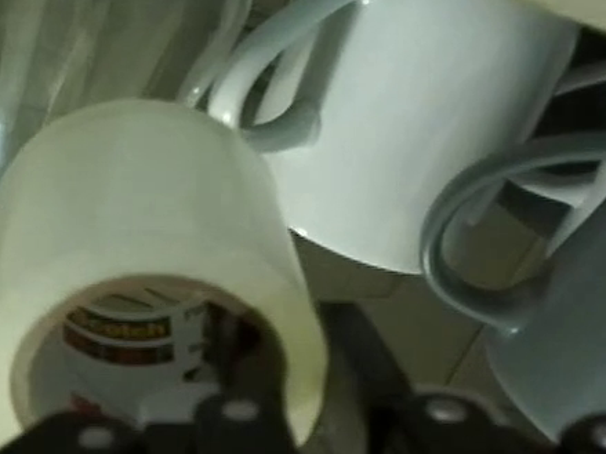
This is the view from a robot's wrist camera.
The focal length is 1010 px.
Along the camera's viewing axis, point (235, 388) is 14cm out.
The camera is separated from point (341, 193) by 32cm.
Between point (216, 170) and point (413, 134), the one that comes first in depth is point (216, 170).
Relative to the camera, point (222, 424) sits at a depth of 12cm.
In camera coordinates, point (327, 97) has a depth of 31cm.
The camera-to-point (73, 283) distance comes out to 15cm.
